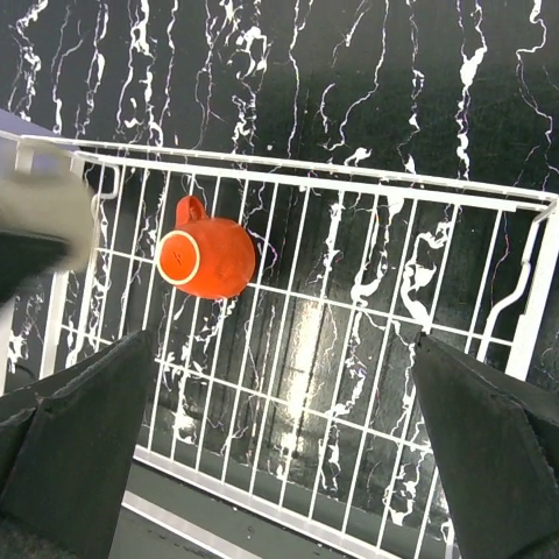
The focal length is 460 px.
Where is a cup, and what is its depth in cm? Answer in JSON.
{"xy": [206, 255], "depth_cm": 31.0}
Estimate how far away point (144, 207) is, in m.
0.457
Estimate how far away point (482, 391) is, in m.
0.097
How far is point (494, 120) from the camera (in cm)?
32.4
